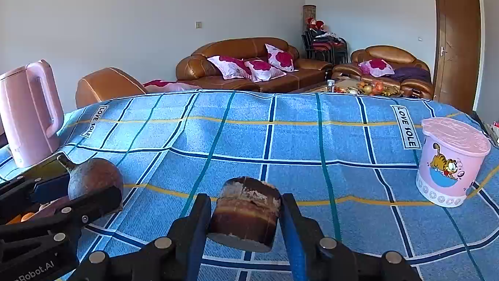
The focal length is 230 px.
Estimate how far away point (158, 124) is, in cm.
39.2
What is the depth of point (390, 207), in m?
0.200
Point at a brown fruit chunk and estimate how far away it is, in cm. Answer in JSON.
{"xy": [245, 217], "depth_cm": 9.2}
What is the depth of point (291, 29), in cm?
368.9
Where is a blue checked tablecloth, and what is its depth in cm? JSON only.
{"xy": [313, 153], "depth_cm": 30.4}
